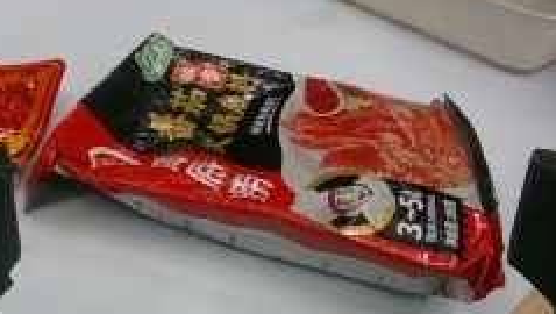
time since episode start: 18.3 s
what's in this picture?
A black and red food packet with Chinese writing lies on a white surface between two dark gripper fingers, with part of a red and orange item at the left and a pale bin at the top right.
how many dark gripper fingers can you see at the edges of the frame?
There are two, one on each side.
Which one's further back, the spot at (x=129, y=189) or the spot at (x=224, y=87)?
The more distant is the spot at (x=224, y=87).
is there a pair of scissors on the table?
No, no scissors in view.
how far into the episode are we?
18.3 s
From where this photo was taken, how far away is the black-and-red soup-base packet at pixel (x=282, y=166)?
Roughly 23.9 centimetres from the viewpoint.
